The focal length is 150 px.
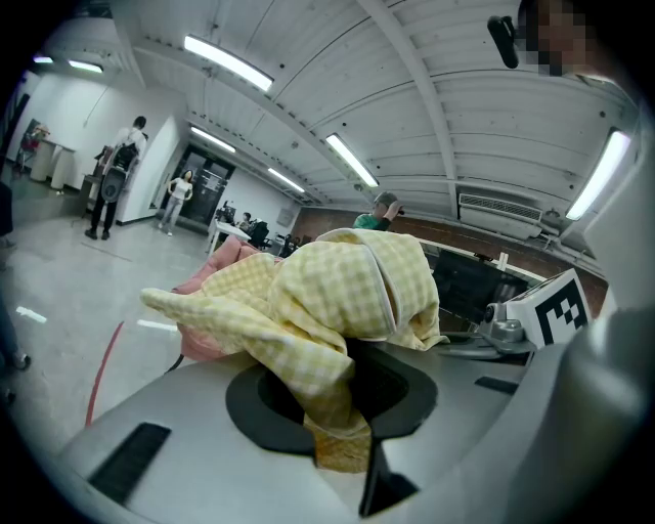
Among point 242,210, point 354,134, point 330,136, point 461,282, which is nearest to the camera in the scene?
point 461,282

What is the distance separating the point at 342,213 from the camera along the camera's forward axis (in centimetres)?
446.0

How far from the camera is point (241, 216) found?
4529 mm

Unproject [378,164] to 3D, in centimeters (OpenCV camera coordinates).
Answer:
(89.5, -176.9, 246.9)

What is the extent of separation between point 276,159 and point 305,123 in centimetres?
203.6

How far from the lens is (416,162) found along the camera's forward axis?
6.497 ft

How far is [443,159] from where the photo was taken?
1455 mm

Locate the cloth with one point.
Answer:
[338, 318]

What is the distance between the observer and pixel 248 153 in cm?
331.4

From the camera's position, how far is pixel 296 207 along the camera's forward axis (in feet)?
18.391

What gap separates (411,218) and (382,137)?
190.4 centimetres

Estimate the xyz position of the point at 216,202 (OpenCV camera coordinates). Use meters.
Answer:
(-3.664, -1.936, 4.207)

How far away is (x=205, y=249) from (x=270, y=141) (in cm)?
302.1

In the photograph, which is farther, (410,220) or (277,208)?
(277,208)

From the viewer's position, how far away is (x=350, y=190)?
402.6 cm

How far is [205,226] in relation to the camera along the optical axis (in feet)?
13.895

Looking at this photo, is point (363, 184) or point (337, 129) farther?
point (363, 184)

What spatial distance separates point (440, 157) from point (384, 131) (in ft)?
2.838
